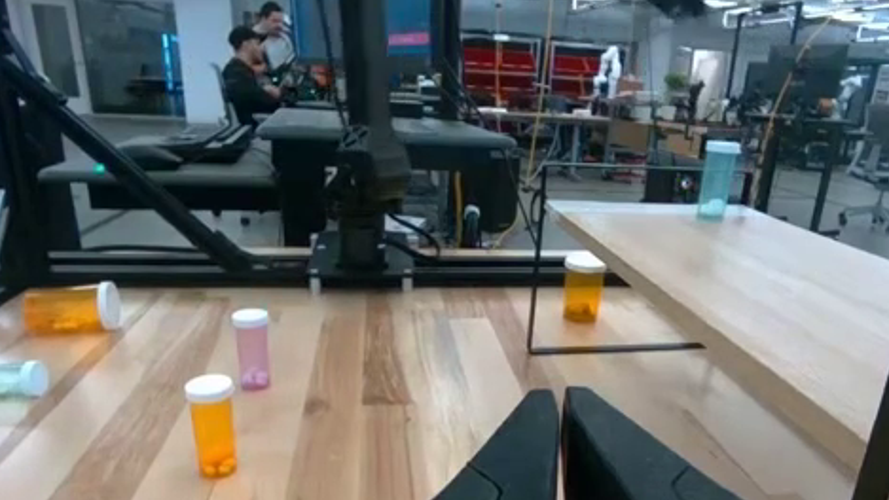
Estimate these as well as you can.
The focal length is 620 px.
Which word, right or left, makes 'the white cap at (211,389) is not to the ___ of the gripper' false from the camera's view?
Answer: left
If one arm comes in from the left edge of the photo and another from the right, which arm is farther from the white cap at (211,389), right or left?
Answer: right
